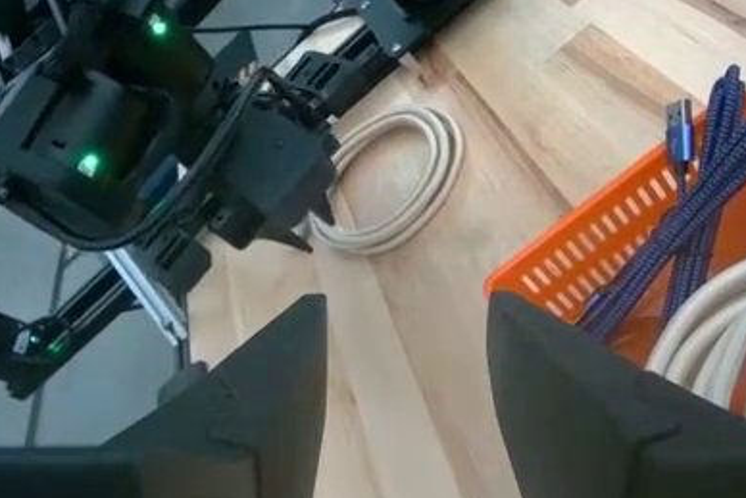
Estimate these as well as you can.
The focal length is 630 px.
| the orange basket near <575, 256> horizontal offset from tool tip | 10 cm right |
| the orange basket near <575, 256> offset from the fingertips along pointing direction | 19 cm |
